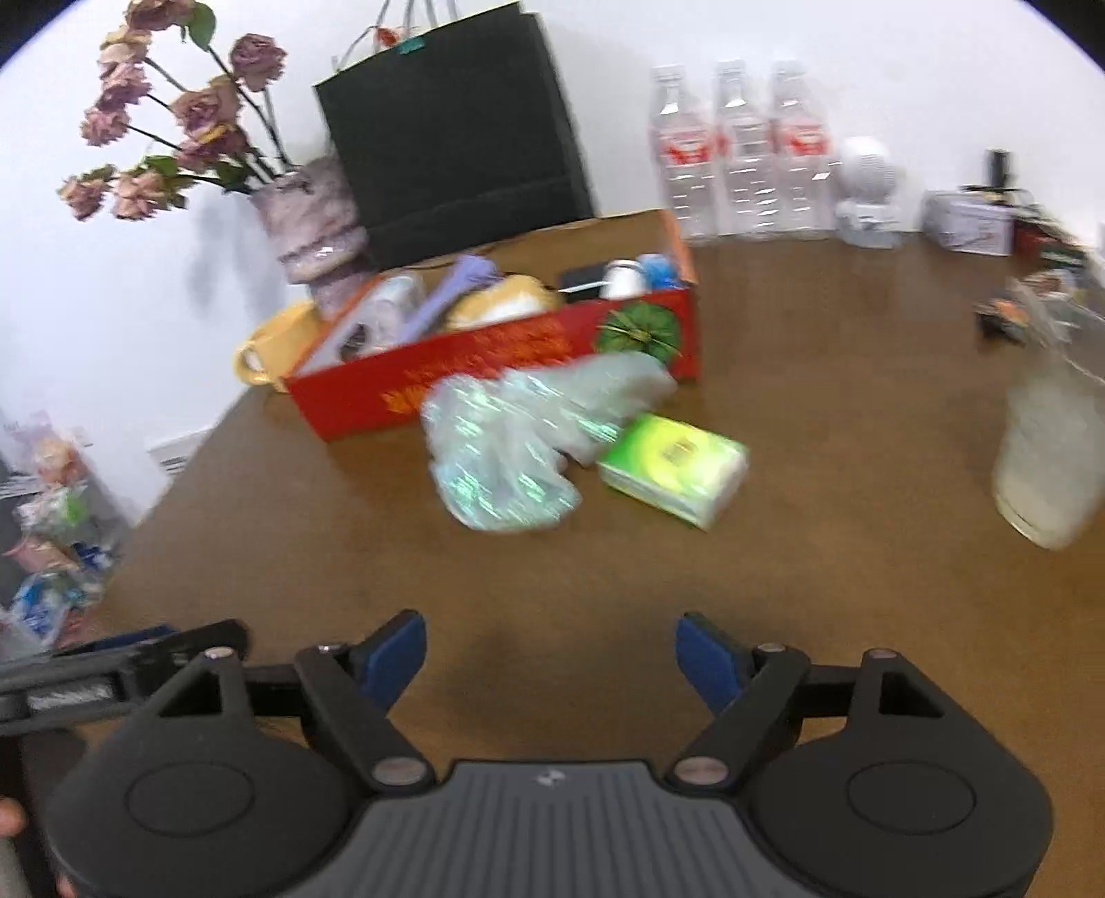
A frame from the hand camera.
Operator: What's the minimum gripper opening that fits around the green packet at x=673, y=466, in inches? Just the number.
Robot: 3
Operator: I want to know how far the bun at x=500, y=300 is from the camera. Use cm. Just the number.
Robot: 40
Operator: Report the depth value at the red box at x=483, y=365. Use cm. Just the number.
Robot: 35
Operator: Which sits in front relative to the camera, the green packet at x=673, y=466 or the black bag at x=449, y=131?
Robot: green packet
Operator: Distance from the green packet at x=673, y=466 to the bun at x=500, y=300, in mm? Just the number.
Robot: 226
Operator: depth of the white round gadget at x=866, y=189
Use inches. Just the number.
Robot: 17
